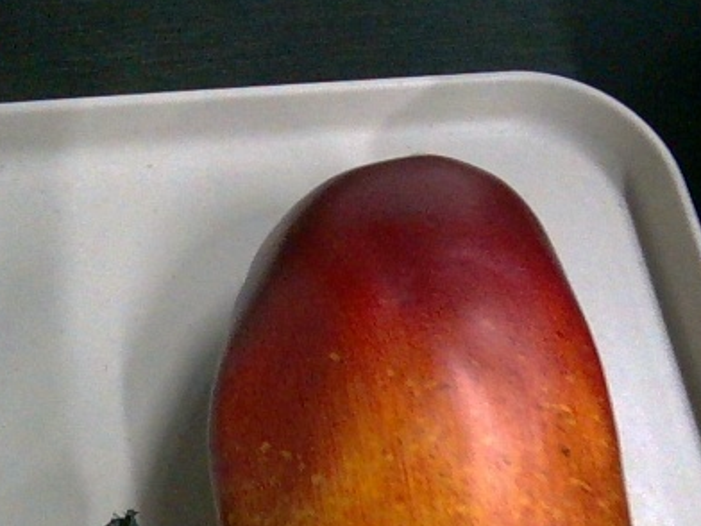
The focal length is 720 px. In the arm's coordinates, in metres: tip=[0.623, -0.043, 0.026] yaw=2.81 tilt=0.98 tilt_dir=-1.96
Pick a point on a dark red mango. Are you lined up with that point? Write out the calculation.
Dark red mango: pixel (421, 457)
Going straight down, the gripper lands at: (429, 524)
Error right in the image ≈ -0.003 m
Error up in the image ≈ 0.004 m
Image right, in the arm's axes = (cos(yaw), sin(yaw)) = (cos(2.81), sin(2.81)) = (-0.946, 0.326)
Image up, in the arm's axes = (-sin(yaw), cos(yaw)) = (-0.326, -0.946)
Move = error right · image right + error up · image up = -0.003 · (-0.946, 0.326) + 0.004 · (-0.326, -0.946) = (0.002, -0.005) m
Goal = tip + move = (0.623, -0.043) + (0.002, -0.005) = (0.625, -0.048) m
Length of the move = √(0.002² + (-0.005)²) = 0.005 m
Lined up (within 0.02 m)? 0.005 < 0.02, so yes
